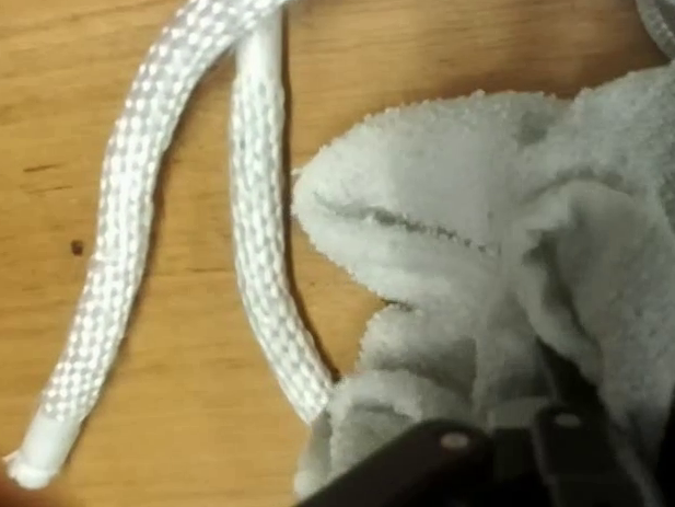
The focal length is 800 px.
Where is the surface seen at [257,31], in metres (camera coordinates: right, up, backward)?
(-0.018, 0.053, -0.199)

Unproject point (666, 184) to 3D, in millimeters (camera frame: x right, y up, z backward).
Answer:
(65, 14, -153)

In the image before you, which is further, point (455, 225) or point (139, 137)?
point (139, 137)

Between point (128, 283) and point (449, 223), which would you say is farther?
point (128, 283)

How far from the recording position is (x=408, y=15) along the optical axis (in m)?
0.197

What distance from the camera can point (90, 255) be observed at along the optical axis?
0.819ft

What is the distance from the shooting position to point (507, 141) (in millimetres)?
160

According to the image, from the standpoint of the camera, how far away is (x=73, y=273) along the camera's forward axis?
10.01 inches

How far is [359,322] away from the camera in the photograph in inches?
8.91

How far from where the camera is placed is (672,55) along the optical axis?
0.582ft

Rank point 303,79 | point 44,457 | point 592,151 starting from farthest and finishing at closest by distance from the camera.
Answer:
point 44,457 > point 303,79 > point 592,151

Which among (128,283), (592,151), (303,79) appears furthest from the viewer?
(128,283)

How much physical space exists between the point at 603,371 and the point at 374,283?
66 millimetres

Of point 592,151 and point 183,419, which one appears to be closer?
point 592,151

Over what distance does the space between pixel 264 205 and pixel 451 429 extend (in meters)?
0.112

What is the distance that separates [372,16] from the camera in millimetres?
200

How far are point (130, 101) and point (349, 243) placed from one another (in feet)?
0.238

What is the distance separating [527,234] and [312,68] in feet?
0.281

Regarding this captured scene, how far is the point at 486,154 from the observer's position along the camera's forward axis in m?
0.162

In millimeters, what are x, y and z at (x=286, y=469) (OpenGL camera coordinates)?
(-16, -68, -254)

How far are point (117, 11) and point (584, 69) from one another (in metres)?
0.121

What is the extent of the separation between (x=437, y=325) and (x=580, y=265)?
0.141ft

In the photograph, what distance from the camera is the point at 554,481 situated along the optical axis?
3.94 inches
